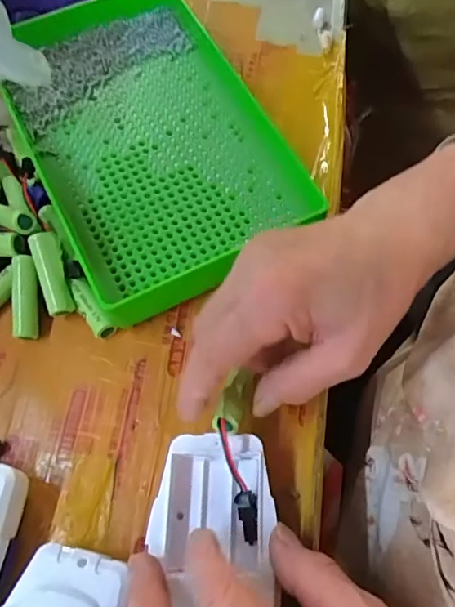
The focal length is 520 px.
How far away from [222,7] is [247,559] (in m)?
0.42

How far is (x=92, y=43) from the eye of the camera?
1.350ft

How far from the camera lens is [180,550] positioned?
25.9 centimetres

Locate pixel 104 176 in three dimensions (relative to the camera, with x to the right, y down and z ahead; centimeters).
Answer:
(-8.2, -8.5, 36.5)

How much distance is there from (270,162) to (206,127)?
0.06m

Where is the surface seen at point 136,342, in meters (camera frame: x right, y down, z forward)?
(-0.055, 0.024, 0.324)

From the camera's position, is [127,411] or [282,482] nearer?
[282,482]

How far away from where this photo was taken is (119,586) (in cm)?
23.7

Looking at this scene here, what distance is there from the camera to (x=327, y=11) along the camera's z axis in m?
0.44

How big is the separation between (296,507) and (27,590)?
0.13 meters

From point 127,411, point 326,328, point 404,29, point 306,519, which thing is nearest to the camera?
point 326,328

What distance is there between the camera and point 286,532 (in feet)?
0.79

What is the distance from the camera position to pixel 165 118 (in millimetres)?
386

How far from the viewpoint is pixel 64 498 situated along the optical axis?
11.21 inches

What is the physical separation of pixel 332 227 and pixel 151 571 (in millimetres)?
179

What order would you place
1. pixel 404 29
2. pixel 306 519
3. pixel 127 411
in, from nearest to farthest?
pixel 306 519
pixel 127 411
pixel 404 29

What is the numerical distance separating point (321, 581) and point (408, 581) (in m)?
0.07

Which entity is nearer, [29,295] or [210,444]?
[210,444]

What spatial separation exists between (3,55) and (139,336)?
7.00 inches

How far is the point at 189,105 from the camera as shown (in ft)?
1.29

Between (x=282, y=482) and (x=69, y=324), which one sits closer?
(x=282, y=482)

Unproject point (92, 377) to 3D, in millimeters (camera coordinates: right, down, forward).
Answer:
(-80, 45, 317)

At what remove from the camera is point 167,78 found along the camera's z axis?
405mm
